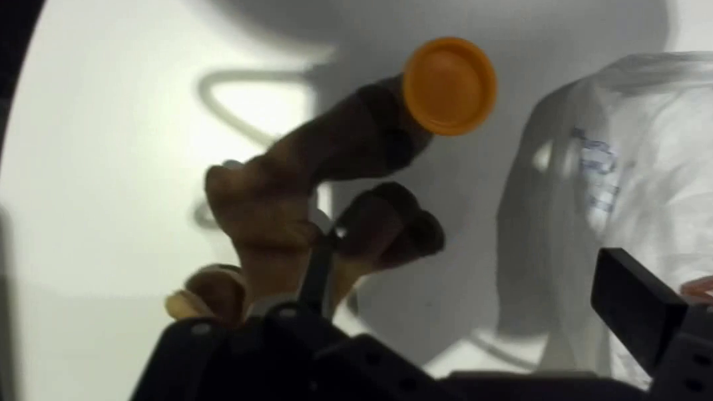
depth check: the spot at <496, 170> vs the spot at <597, 206>, which is farther
spot at <496, 170>
In this picture, how far from the camera is the spot at <339, 278> in millimetres?
278
Tell me how far into the scene the spot at <64, 89> sits, measured from the camera. [millimetres]
297
dist the spot at <64, 89> to the spot at <586, 175> in millimetres?
308
What is the distance between the camera and the spot at <160, 156> in millimetres?
309
In three-dimensional space, how far apart are the spot at <124, 199> and the spot at <160, 156> in millimetres?
36
Tell me the distance between the camera and the spot at <586, 175>. [millimetres]
269
What distance is there between the spot at <496, 170> and the spot at <597, 206> in millimetres?
74
